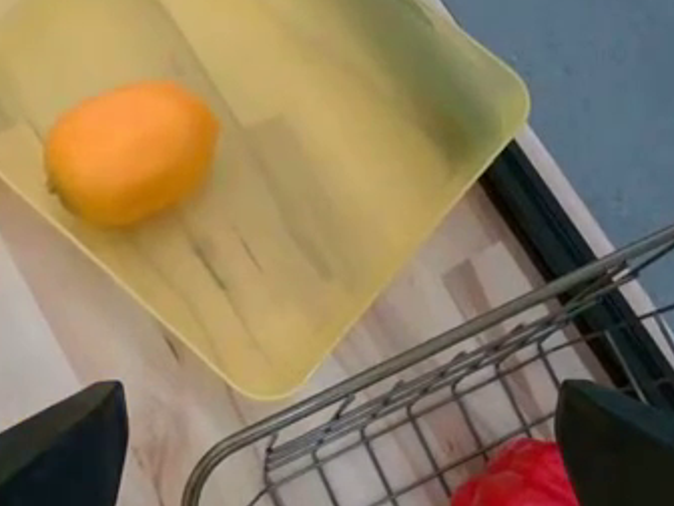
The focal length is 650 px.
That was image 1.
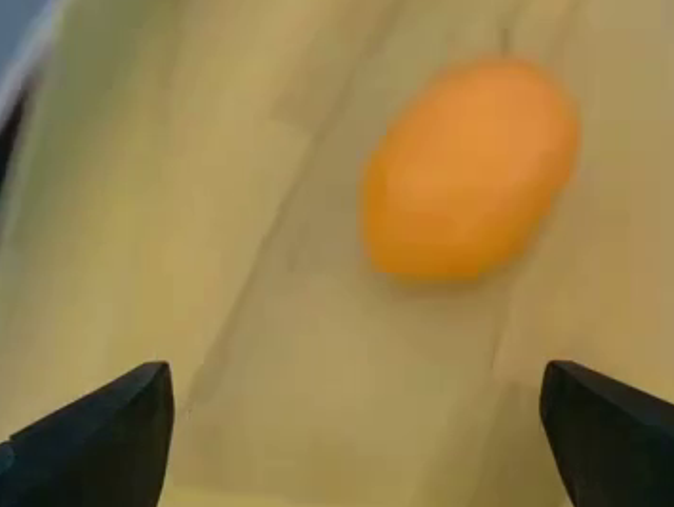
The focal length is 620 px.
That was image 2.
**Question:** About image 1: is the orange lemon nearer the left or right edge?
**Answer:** left

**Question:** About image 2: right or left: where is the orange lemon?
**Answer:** right

